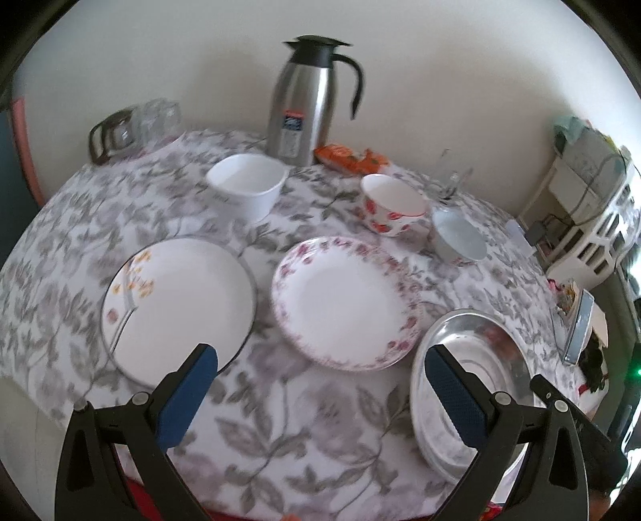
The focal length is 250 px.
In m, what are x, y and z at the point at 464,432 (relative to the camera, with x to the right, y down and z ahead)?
(0.052, 0.056, 0.063)

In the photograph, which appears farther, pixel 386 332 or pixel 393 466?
pixel 386 332

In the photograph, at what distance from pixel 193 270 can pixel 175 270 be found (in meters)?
0.024

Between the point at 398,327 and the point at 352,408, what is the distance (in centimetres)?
11.2

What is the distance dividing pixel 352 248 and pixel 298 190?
0.529 feet

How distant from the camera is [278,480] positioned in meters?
0.165

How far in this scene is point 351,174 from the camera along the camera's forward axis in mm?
465

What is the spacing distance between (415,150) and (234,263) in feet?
1.850

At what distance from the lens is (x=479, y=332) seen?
0.295m

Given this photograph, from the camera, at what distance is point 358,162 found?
0.463 m

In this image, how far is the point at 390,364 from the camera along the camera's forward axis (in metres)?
0.231

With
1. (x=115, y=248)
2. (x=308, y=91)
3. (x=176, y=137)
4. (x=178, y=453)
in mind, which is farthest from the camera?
(x=176, y=137)

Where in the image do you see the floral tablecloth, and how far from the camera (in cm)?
(281, 421), 20.1 cm

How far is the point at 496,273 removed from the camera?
400 mm

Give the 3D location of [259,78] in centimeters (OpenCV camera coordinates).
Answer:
(-14.7, -48.1, 44.6)

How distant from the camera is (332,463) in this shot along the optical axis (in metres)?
0.184

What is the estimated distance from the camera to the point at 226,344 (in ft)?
0.742

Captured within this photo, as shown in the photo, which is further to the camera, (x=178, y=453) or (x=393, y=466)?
(x=393, y=466)
